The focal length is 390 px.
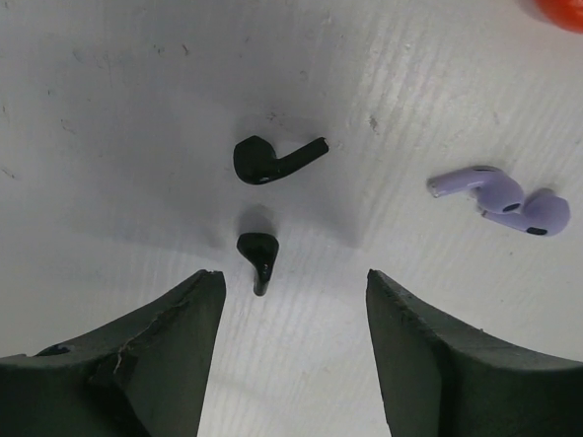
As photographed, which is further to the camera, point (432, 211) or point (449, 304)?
point (449, 304)

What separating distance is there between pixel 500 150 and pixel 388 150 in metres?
0.04

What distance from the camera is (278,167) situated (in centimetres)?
12.9

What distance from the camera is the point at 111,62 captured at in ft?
0.39

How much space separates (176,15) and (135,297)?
113 mm

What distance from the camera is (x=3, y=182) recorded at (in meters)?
0.14

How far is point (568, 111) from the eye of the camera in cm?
13.7

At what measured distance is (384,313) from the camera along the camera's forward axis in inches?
4.46

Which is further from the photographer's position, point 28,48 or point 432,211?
point 432,211

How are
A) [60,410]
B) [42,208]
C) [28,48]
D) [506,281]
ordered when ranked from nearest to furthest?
[60,410] < [28,48] < [42,208] < [506,281]

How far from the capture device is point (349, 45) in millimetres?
121

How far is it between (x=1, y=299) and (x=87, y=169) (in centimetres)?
7.8

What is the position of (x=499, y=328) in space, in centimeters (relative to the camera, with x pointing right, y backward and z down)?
(10.5, -19.2, 5.6)

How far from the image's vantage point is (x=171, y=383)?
0.09 meters

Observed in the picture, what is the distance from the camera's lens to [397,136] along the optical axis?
137mm

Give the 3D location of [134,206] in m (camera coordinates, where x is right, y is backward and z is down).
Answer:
(-0.059, -0.144, -0.004)

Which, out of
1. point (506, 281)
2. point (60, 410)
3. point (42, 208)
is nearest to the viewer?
point (60, 410)

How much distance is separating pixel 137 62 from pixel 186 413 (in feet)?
0.34

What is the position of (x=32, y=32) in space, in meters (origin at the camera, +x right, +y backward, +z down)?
(-0.076, -0.114, -0.055)

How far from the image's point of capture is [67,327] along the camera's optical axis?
173 millimetres

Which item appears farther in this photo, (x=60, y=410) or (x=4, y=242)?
(x=4, y=242)

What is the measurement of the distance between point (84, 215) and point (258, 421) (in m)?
0.15
